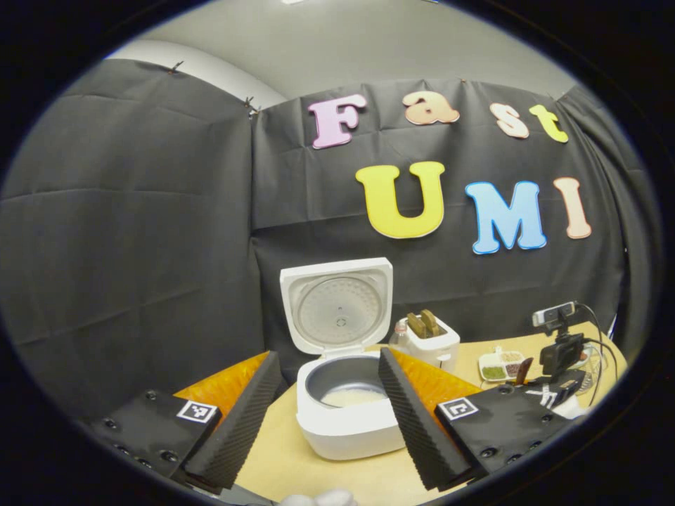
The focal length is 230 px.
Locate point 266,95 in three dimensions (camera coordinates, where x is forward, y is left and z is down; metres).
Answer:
(1.981, 0.822, -2.177)

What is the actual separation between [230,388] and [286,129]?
1256 millimetres

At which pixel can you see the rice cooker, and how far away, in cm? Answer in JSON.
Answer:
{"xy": [343, 422], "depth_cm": 27.3}

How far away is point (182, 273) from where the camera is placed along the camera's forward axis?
682 millimetres

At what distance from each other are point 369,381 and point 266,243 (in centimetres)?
79.5

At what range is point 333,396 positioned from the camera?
1.636 ft

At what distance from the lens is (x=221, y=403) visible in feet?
0.234

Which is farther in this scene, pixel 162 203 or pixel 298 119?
pixel 298 119

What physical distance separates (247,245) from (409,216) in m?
0.734

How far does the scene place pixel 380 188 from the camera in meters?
0.866

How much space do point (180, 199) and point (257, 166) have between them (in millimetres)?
485

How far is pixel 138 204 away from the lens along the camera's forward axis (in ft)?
1.715

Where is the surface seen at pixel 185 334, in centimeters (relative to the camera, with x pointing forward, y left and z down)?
(64.0, 55.8, 34.2)

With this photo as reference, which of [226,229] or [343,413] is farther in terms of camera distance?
[226,229]

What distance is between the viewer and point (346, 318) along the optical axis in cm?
54.9

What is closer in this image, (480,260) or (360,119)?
(480,260)

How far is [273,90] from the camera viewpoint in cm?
210.7

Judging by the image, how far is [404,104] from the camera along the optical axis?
816mm
